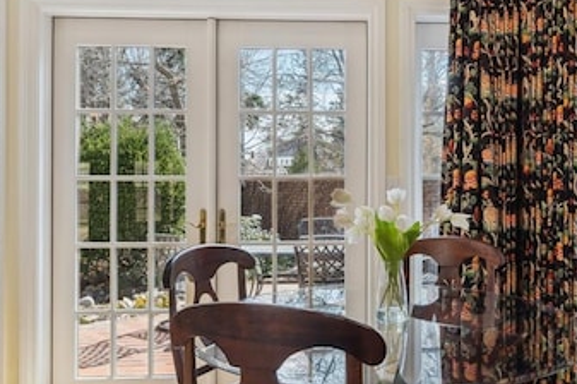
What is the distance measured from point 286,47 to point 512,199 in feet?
4.67

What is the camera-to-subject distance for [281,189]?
304 centimetres

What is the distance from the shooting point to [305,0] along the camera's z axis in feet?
9.41

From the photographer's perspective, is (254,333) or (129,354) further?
(129,354)

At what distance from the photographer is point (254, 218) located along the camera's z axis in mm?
3066

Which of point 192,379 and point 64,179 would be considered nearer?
point 192,379

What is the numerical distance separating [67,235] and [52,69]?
2.86 ft

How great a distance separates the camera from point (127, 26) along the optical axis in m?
3.08

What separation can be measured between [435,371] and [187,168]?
6.36 ft

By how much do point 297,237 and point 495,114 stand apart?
1219 mm

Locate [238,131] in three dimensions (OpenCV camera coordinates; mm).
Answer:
(-251, -326, 3052)

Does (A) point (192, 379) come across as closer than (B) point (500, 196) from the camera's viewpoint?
Yes

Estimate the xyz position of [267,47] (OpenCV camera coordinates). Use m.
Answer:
(-0.10, -0.77, 3.01)

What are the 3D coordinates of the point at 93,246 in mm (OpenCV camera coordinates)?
(-1008, 280, 3165)

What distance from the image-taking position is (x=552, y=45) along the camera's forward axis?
8.25 feet

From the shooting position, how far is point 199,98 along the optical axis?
10.0 ft

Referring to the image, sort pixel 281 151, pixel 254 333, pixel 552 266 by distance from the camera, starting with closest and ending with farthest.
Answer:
1. pixel 254 333
2. pixel 552 266
3. pixel 281 151

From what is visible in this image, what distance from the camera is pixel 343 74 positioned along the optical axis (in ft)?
9.78

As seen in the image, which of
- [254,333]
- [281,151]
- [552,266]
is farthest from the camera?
[281,151]

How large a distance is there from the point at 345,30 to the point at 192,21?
0.81m

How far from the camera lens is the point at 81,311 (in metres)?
3.20

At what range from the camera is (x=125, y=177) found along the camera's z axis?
3128 millimetres

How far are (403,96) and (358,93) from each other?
0.82 feet
